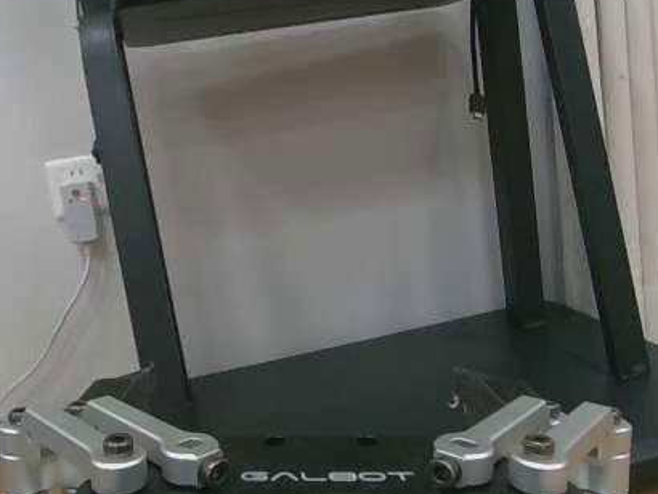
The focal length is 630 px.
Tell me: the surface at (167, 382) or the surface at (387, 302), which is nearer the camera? the surface at (167, 382)
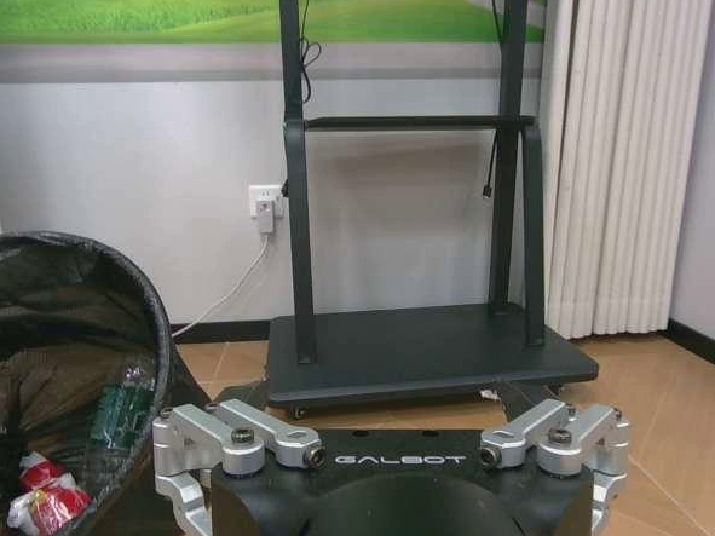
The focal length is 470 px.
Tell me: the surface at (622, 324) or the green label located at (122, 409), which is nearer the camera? the green label located at (122, 409)
